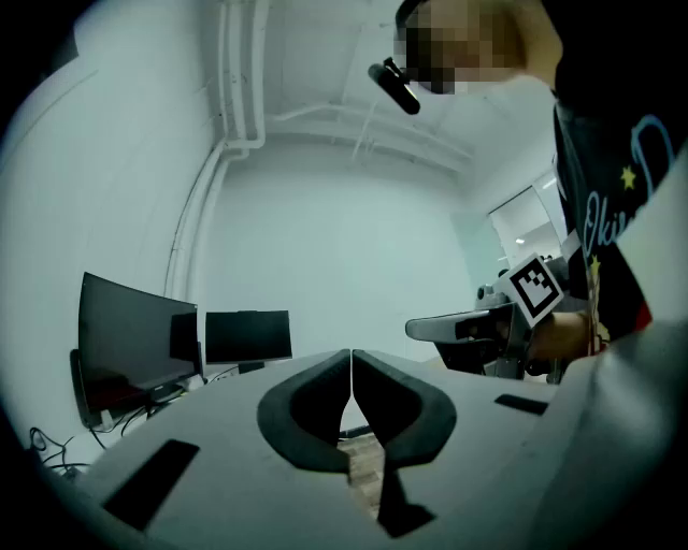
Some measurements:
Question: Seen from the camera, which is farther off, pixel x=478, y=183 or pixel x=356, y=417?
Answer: pixel x=478, y=183

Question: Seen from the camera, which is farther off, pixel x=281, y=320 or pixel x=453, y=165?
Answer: pixel x=453, y=165

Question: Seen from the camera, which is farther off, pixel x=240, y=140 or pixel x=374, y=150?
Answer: pixel x=374, y=150

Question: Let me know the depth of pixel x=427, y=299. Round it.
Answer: about 1.6m

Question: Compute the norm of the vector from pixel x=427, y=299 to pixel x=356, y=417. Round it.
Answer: about 1.3m

